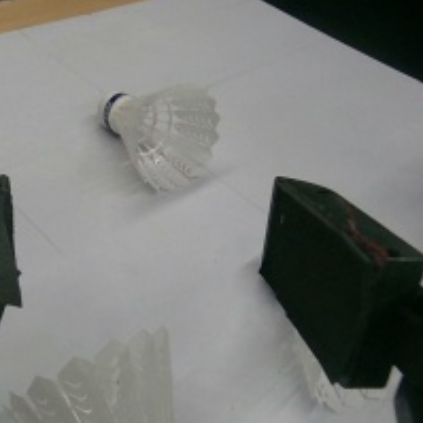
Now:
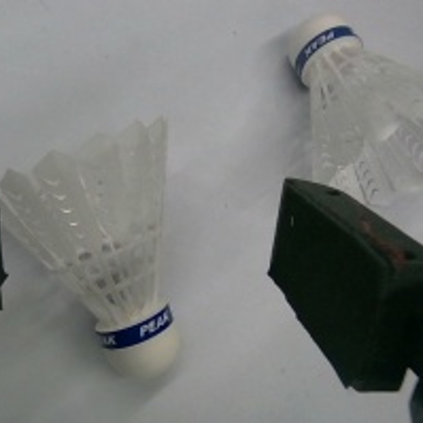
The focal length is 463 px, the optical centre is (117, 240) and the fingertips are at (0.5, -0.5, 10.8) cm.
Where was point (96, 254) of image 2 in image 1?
out of view
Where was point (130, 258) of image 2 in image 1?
out of view
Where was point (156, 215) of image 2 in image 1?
[167, 416]
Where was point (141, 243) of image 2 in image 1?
out of view
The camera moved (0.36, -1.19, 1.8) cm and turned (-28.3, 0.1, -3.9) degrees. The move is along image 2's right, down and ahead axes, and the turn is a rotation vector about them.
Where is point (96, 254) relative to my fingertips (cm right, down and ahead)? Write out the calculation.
In image 1: out of view, so can't triangulate
Estimated depth: about 13.4 cm
Right of the camera = (x - centre x) * depth / focal length = (96 - 117) * 13.4 / 463 = -0.6 cm
Down from the camera = (y - centre y) * depth / focal length = (254 - 240) * 13.4 / 463 = 0.4 cm
Offset = (right, down, depth) - fingertips = (-0.6, 0.4, 13.4) - (0.5, -0.5, 10.8) = (-1.1, 0.9, 2.6) cm
Between the fingers? no
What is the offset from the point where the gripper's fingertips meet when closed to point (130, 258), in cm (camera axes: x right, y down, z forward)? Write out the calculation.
In image 1: out of view, so can't triangulate
Estimated depth: about 13.7 cm
Right of the camera = (x - centre x) * depth / focal length = (130 - 117) * 13.7 / 463 = 0.4 cm
Down from the camera = (y - centre y) * depth / focal length = (258 - 240) * 13.7 / 463 = 0.5 cm
Offset = (right, down, depth) - fingertips = (0.4, 0.5, 13.7) - (0.5, -0.5, 10.8) = (-0.1, 1.0, 2.9) cm
Between the fingers? no
